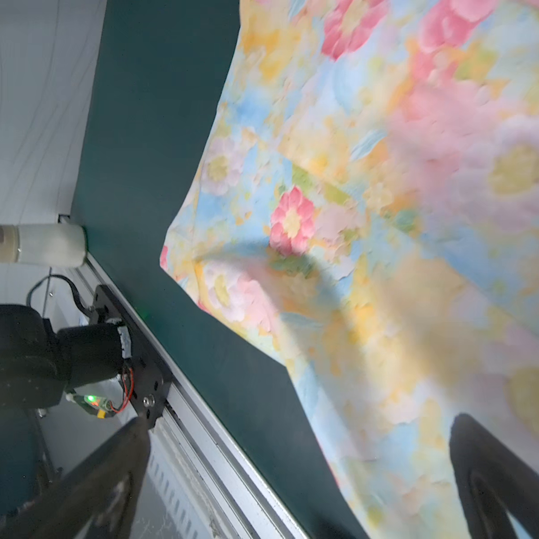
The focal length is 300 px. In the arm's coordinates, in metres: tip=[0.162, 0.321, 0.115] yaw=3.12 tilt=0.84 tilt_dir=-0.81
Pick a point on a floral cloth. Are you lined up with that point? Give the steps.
Floral cloth: at (446, 221)
Spot straight below the gripper: (398, 372)
Gap right in the picture: about 0.027 m
Gap up in the picture: about 0.076 m
Picture right, in the arm's axes = (cos(yaw), sin(yaw)) = (cos(3.12), sin(3.12)) = (-1.000, 0.022)
Picture up, in the arm's axes = (-sin(yaw), cos(yaw)) = (-0.022, -1.000)
Move = gap right * picture right + gap up * picture up = 0.027 * (-1.000, 0.022) + 0.076 * (-0.022, -1.000) = (-0.029, -0.075) m
New position = tip + move = (0.162, 0.321) + (-0.029, -0.075) = (0.133, 0.246) m
Length of the move = sqrt((-0.029)^2 + (-0.075)^2) = 0.080 m
Lined up (within 0.02 m)? 0.080 >= 0.02, so no
